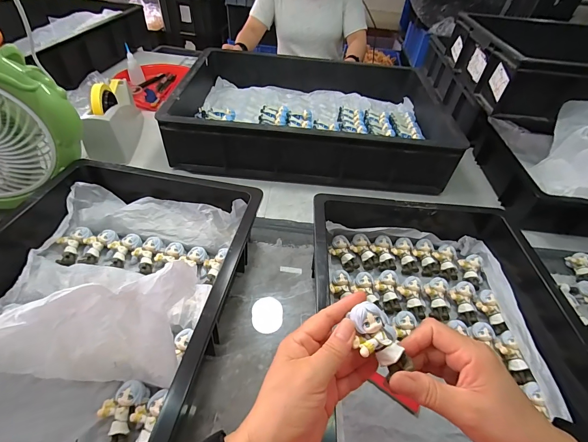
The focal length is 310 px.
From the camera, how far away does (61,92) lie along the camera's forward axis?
43.6 cm

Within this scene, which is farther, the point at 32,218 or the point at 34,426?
the point at 32,218

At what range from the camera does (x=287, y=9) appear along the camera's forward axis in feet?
3.791

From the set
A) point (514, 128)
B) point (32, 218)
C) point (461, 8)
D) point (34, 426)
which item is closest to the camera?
point (34, 426)

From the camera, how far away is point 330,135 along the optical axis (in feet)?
1.840

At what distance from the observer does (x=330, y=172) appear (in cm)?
62.4

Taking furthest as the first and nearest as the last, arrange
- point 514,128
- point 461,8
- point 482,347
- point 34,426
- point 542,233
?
point 461,8, point 514,128, point 542,233, point 34,426, point 482,347

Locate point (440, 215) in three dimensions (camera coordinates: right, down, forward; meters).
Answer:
(0.270, -0.010, 0.563)

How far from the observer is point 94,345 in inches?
12.15

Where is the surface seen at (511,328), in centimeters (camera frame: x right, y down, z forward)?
(28.7, 14.2, 40.3)

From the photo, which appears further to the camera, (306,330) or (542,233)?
(542,233)

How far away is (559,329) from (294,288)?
1.158 feet

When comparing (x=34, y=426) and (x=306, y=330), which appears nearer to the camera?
(x=306, y=330)

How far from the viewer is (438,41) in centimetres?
102.6

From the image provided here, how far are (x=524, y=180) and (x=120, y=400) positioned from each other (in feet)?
2.292

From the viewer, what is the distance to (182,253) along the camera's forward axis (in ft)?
1.505

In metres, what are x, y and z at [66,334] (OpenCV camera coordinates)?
(-0.214, 0.106, 0.287)

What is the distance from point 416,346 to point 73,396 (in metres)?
0.362

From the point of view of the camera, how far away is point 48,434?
0.314 metres

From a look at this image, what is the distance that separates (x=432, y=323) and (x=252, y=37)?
129.2 cm

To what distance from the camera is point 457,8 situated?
1.628 m

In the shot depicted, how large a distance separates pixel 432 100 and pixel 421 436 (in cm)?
64.5

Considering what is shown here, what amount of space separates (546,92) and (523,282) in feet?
1.263
